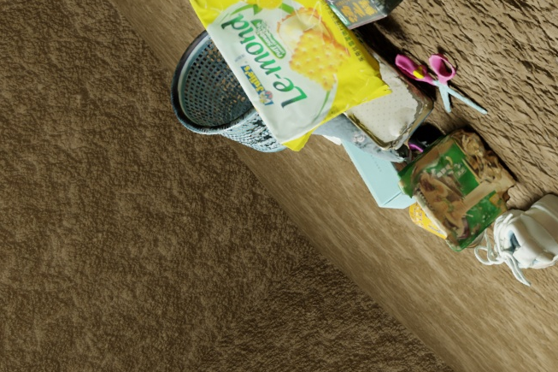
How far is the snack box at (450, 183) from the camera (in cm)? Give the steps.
Edges: (414, 222), (496, 155)
Real span ≈ 13.3 cm
Span in the image = √((496 − 414)² + (222 − 155)²) = 106 px
Focal length ≈ 780 px
Depth = focal length × real span ÷ span in the image = 780 × 13.3 ÷ 106 = 97.9 cm
